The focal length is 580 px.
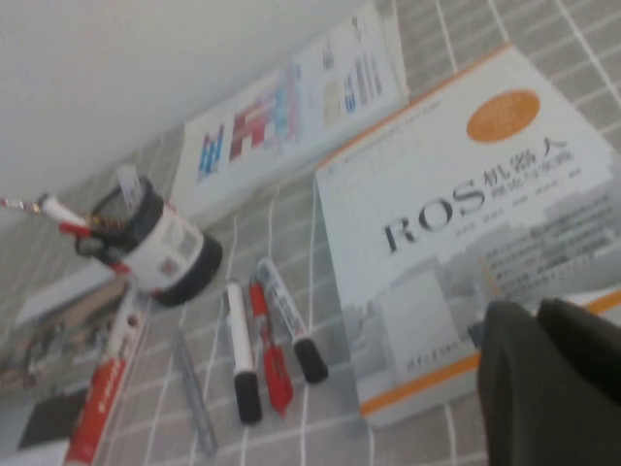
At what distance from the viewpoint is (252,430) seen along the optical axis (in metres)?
0.394

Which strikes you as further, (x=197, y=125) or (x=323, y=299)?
(x=197, y=125)

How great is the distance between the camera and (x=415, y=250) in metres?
0.374

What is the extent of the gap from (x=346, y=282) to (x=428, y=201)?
78 mm

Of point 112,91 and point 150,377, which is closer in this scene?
point 150,377

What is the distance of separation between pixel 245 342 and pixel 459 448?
0.187 meters

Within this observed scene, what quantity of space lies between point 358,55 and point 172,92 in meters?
0.317

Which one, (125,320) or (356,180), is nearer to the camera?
(356,180)

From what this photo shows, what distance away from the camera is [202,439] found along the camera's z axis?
0.412 metres

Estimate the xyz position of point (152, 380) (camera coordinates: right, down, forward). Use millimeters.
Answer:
(-127, 119, 500)

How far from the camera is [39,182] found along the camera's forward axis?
0.954m

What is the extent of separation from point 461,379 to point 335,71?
0.421m

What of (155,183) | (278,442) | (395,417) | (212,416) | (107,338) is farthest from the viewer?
(155,183)

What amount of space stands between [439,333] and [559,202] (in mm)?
100

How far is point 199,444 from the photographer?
0.416 metres

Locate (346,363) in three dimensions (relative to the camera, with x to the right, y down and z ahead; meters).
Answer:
(0.029, 0.080, 0.380)

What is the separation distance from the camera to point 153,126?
34.33 inches

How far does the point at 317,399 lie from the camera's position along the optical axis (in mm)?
376

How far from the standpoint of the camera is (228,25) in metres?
0.757

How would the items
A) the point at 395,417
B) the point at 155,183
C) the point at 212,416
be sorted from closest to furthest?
the point at 395,417 → the point at 212,416 → the point at 155,183

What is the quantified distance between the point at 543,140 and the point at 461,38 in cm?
21.5

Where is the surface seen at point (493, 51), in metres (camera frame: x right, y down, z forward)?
(0.148, -0.146, 0.459)

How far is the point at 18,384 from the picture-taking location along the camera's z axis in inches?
23.53
